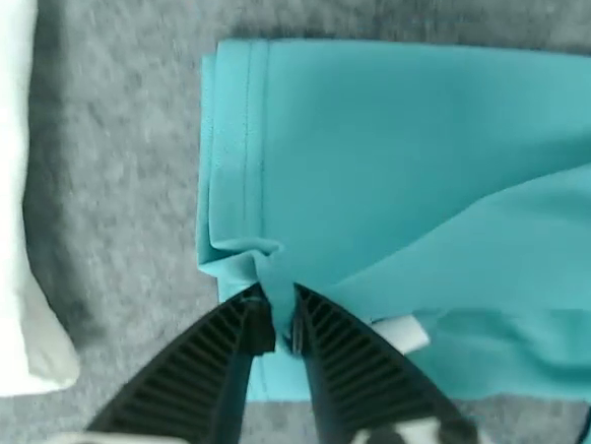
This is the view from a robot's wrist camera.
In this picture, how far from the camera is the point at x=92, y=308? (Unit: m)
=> The camera is 0.214 metres from the point at x=92, y=308.
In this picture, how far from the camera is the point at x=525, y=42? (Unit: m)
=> The camera is 0.182 metres from the point at x=525, y=42.
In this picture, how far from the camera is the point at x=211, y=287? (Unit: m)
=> The camera is 0.211 metres from the point at x=211, y=287.
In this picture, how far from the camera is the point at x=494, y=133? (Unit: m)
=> The camera is 0.168 metres from the point at x=494, y=133.
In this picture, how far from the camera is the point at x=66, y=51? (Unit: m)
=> The camera is 0.184 metres from the point at x=66, y=51.
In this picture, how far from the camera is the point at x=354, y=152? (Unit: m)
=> The camera is 0.169 metres from the point at x=354, y=152.
